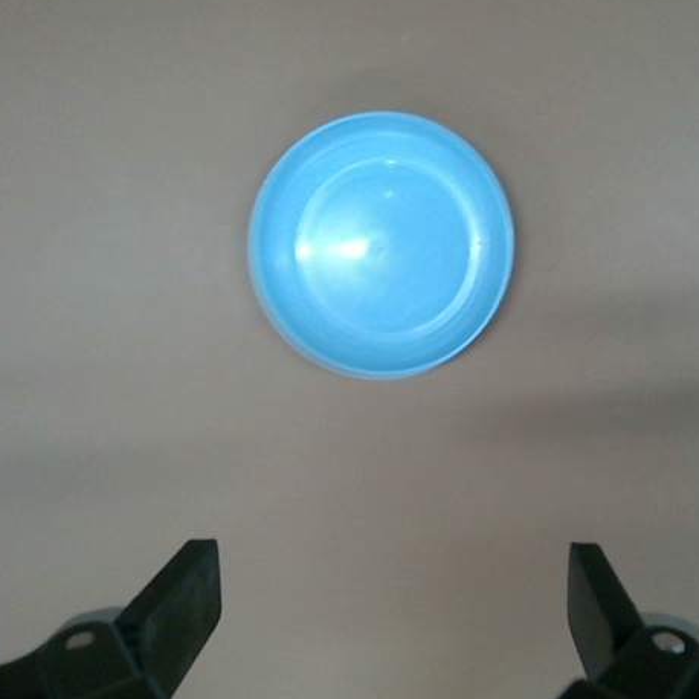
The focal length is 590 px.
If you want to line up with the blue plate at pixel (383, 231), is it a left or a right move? Left
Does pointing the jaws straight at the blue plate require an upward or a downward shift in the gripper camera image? Up
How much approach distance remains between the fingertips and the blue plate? 12.4 in
